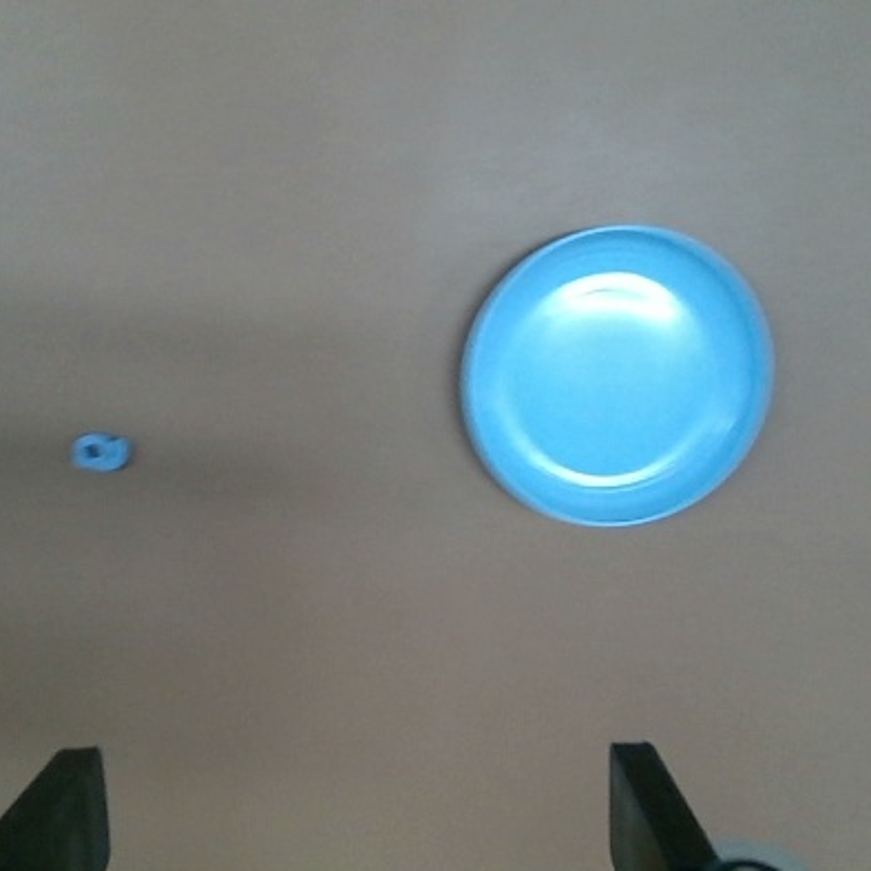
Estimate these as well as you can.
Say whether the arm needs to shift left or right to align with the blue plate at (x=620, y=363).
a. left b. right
b
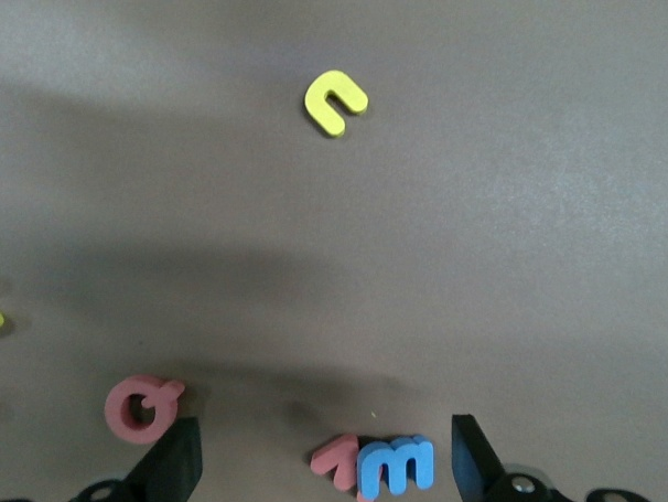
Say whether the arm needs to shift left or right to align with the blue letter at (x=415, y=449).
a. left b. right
b
